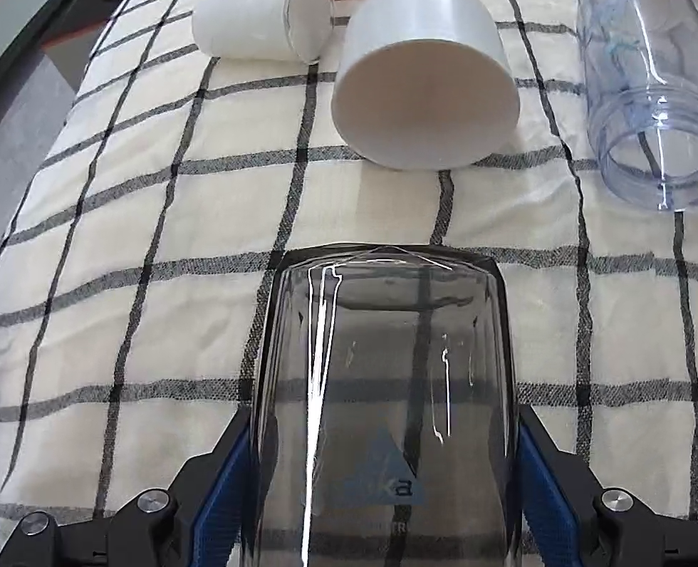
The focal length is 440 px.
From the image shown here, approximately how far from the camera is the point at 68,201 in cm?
20.0

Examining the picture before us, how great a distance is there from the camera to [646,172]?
5.81 inches

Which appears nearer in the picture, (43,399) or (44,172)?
(43,399)

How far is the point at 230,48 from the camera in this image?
7.87 inches

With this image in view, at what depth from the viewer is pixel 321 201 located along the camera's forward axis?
6.95 inches

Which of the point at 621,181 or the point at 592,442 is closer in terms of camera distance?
the point at 592,442

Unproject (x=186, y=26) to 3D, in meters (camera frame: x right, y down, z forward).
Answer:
(-0.113, -0.174, 0.247)

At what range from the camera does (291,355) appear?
0.101 m

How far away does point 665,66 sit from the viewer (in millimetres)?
123

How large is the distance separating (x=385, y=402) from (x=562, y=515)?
0.045 metres

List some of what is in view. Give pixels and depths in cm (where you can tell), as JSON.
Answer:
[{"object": "paper cup", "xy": [263, 18], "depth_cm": 17.8}, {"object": "clear plastic tumbler", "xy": [651, 82]}, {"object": "clear glass cup", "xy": [384, 439]}, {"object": "checked cloth", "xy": [92, 253], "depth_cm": 18.3}, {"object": "white cup", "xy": [423, 70], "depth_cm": 13.0}]

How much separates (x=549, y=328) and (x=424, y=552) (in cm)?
9.6

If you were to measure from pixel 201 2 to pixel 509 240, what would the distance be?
199mm

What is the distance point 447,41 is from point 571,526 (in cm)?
13.2

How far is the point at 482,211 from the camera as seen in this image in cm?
16.6

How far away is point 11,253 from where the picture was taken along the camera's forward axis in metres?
0.194

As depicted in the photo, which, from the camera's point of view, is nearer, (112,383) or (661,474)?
(661,474)

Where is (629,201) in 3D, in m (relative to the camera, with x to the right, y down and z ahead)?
(0.117, -0.036, 0.155)
